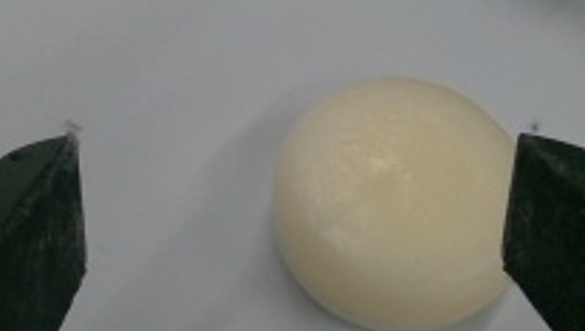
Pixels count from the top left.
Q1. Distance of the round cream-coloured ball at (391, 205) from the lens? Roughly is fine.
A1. 0.15 m.

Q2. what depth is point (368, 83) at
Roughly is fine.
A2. 0.17 m.

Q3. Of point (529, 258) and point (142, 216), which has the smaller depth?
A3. Point (529, 258).

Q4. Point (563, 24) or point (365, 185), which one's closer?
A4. Point (365, 185).

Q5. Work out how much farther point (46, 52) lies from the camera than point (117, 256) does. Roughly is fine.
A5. 0.03 m.

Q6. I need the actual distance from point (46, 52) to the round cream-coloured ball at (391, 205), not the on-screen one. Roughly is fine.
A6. 0.13 m.

